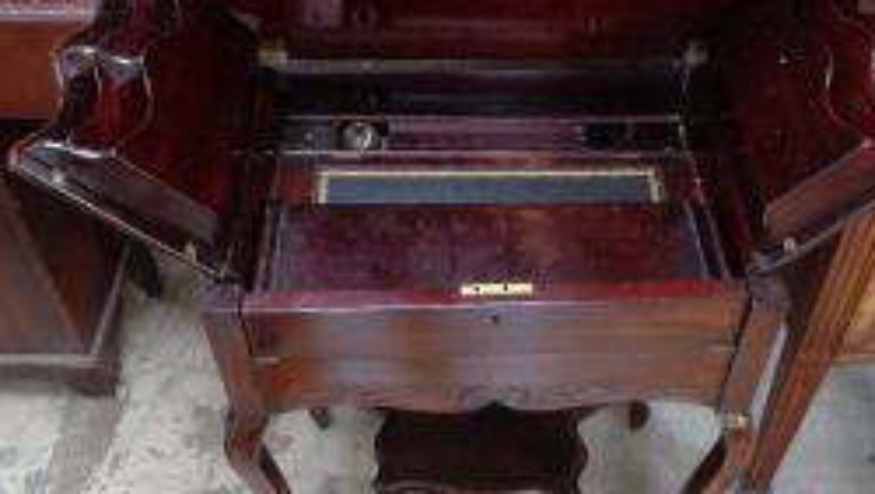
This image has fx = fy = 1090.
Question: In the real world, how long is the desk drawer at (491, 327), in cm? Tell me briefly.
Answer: The length of the desk drawer at (491, 327) is about 45.0 centimetres.

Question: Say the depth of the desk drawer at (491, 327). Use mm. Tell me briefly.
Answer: In camera coordinates, the desk drawer at (491, 327) has a depth of 1006 millimetres.

